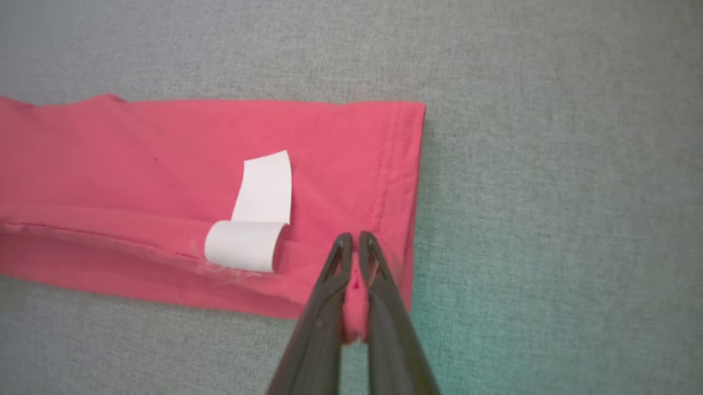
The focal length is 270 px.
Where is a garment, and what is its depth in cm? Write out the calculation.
Position in the image: (121, 170)
Edges: (207, 307), (212, 100)
Apparent span = sqrt((212 - 207)^2 + (307 - 100)^2) = 207 px
Physical span ≈ 12.1 cm
Depth = focal length * physical span / apparent span = 270 * 12.1 / 207 = 15.8 cm
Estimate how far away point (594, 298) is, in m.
0.120
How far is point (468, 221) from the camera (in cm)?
13.3
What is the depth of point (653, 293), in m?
0.117
